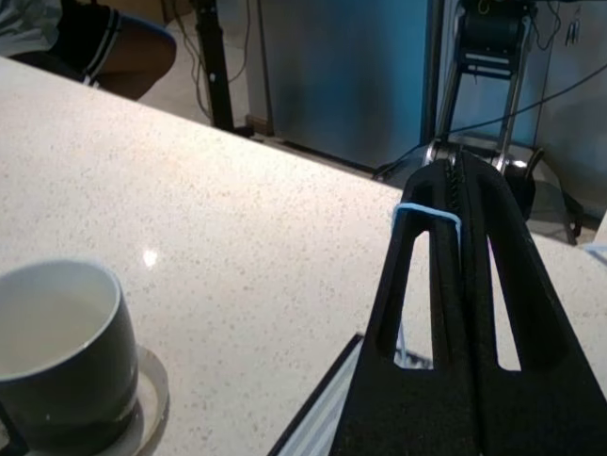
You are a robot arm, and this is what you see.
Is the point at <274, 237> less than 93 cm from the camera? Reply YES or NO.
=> YES.
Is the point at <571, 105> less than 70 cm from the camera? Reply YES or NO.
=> NO.
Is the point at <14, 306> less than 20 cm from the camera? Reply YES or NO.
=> NO.
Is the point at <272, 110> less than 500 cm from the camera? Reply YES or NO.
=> YES.
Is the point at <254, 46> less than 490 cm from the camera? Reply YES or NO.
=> YES.
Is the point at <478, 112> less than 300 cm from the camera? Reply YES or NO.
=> YES.
